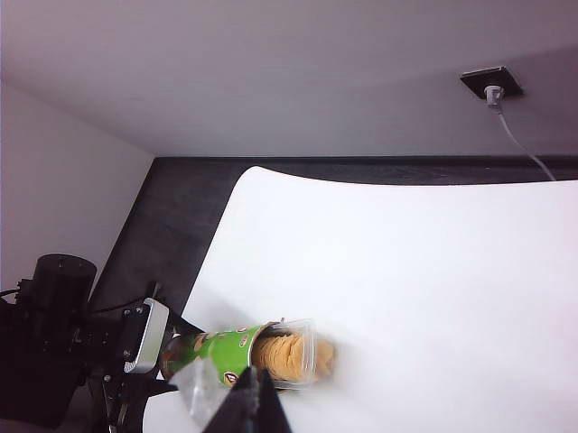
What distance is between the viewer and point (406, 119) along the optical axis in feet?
3.553

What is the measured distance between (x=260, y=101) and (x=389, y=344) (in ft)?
3.553

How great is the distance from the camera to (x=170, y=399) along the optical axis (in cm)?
61.4

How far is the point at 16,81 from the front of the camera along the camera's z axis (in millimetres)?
2123

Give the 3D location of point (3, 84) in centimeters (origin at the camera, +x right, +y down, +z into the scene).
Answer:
(-163.3, -73.5, 230.2)

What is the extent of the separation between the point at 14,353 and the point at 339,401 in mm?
348

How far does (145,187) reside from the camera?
3116 mm

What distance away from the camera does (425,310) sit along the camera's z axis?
1.174 ft

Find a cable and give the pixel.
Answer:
(494, 98)

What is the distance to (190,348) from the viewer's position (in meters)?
0.500

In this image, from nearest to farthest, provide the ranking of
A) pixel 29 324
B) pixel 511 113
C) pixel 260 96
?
pixel 29 324, pixel 511 113, pixel 260 96

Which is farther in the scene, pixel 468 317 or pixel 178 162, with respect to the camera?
pixel 178 162

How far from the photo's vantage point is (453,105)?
0.932 metres

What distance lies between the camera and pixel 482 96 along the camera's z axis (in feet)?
2.787

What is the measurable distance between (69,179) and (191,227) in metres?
0.963

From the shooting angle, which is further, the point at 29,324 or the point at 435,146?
the point at 435,146

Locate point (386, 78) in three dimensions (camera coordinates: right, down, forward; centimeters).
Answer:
(20.7, -30.4, 91.7)

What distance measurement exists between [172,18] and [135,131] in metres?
1.545
